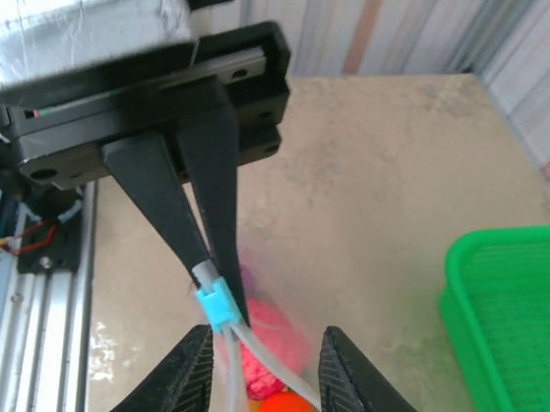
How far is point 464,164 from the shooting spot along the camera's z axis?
0.657 meters

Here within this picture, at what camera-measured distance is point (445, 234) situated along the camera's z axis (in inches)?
22.57

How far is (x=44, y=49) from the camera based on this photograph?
6.6 centimetres

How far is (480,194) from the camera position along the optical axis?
0.626 m

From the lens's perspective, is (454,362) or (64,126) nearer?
(64,126)

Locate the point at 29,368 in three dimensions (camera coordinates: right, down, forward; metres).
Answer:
(-0.267, 0.177, 0.406)

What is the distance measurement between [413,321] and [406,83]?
472 millimetres

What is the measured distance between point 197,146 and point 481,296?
517 mm

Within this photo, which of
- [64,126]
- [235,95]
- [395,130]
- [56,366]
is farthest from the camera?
[395,130]

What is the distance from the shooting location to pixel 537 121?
705 mm

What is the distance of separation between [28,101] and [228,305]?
0.252ft

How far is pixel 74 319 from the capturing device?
0.441 metres

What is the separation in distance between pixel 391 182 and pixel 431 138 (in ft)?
0.452

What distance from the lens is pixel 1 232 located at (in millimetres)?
479

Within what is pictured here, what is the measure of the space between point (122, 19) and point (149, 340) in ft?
1.419

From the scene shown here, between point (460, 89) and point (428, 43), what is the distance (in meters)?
0.118

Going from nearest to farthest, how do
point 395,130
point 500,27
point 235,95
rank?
point 235,95 → point 395,130 → point 500,27

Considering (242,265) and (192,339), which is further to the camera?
(242,265)

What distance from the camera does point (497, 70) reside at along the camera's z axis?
78.7cm

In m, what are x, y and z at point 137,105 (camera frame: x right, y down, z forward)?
(-0.045, -0.032, 0.125)

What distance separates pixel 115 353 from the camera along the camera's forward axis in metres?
0.427

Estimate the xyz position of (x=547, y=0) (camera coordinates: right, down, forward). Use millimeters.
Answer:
(465, -351, 679)

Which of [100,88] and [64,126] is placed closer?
[100,88]
